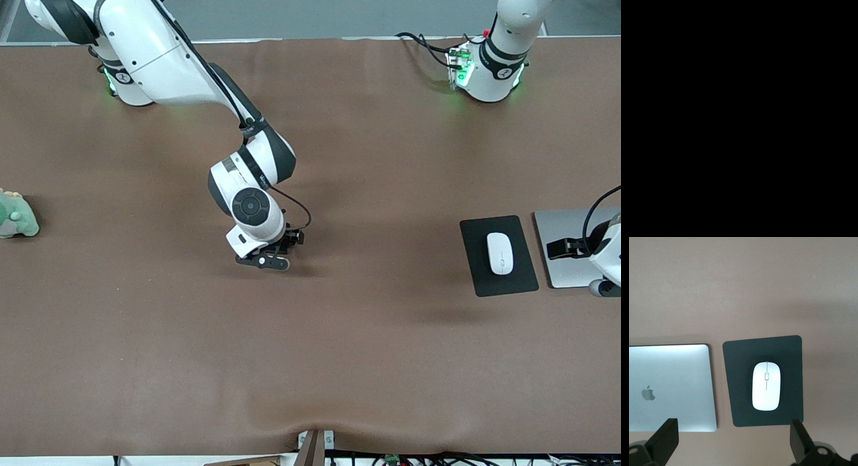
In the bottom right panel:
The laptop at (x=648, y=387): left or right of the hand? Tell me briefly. Relative to my fingers, the laptop at (x=648, y=387) is on my left.
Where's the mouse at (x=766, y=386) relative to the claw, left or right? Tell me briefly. To reach the mouse at (x=766, y=386), the hand has to go right.
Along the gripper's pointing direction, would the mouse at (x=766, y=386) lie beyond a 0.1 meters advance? yes
